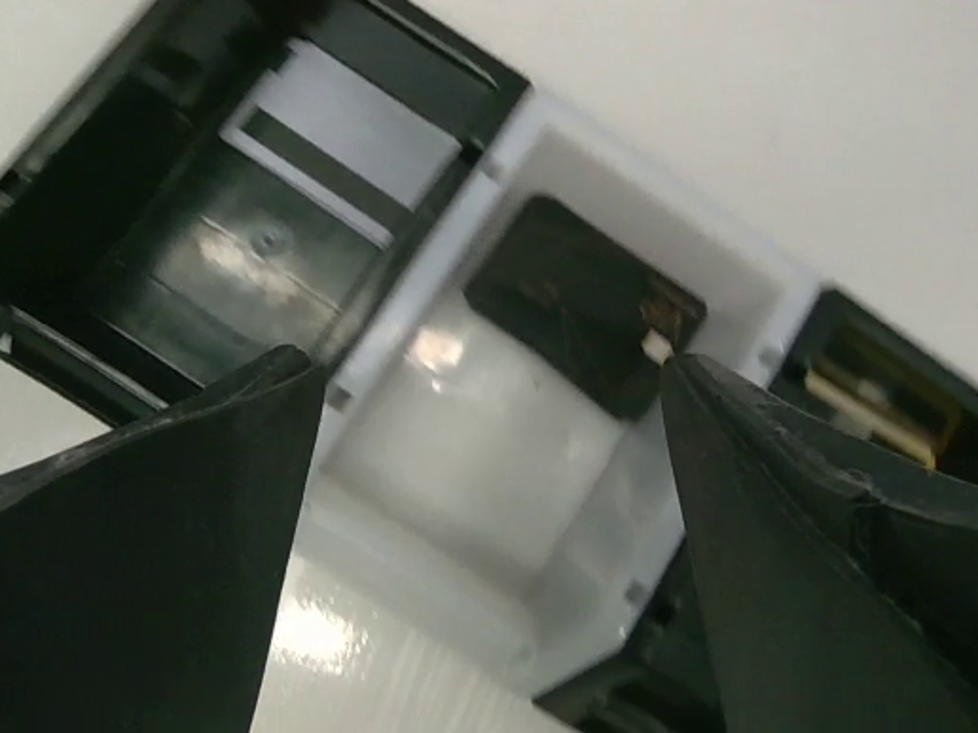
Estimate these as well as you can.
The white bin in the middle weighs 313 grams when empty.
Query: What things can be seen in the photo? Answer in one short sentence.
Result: There are black and white bins holding flat cards on a pale surface, with two dark gripper fingers in front.
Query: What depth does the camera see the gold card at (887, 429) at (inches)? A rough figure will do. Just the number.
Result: 11
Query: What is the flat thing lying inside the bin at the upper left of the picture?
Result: A silvery-white card with a dark stripe
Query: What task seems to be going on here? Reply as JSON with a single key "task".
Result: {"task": "sorting cards into separate bins"}
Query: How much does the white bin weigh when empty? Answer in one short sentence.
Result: The white bin weighs 313 grams when empty.
